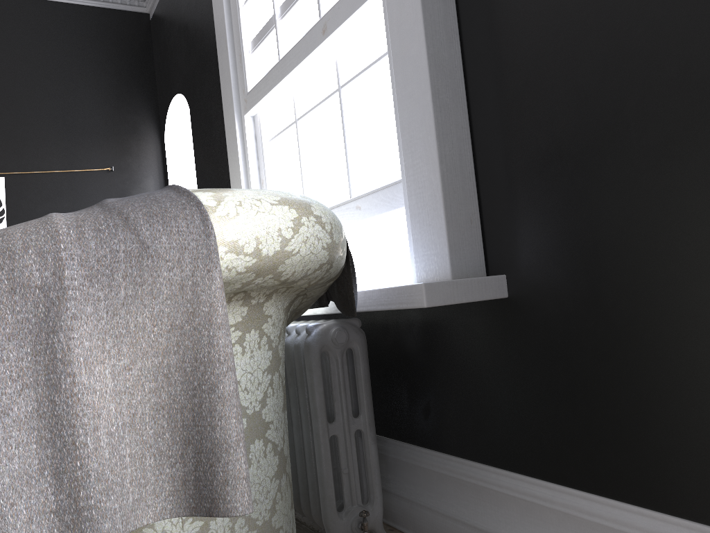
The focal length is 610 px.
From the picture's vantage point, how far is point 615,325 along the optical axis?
1477mm

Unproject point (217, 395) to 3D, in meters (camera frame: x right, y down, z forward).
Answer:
(-0.22, 0.19, 0.99)

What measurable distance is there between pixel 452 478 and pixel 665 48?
4.63ft

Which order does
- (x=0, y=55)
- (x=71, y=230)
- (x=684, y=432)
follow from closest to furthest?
(x=71, y=230)
(x=684, y=432)
(x=0, y=55)

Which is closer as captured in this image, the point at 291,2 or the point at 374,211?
the point at 374,211

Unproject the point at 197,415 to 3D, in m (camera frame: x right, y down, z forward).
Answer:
(-0.25, 0.22, 0.98)

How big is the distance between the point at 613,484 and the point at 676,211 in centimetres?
68

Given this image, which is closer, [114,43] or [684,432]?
[684,432]

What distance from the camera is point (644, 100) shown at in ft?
4.49

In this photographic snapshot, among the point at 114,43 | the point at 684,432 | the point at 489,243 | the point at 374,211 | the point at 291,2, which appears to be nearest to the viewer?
the point at 684,432

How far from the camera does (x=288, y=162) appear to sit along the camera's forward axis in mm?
2973

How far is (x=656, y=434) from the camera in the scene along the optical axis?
1.40 m

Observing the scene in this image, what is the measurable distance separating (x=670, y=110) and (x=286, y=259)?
2.89 ft

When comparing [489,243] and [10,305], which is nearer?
[10,305]

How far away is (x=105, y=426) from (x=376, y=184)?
1576 mm

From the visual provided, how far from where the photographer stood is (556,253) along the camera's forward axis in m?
1.62

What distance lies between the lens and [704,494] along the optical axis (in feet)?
4.32

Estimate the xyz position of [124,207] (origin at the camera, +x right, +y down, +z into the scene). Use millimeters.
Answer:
(-373, -115, 994)

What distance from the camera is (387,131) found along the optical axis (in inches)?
86.9

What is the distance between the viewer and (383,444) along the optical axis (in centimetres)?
244

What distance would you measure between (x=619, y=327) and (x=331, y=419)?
1.11 m

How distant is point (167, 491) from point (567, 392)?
108 cm

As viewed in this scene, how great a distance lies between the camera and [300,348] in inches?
85.6
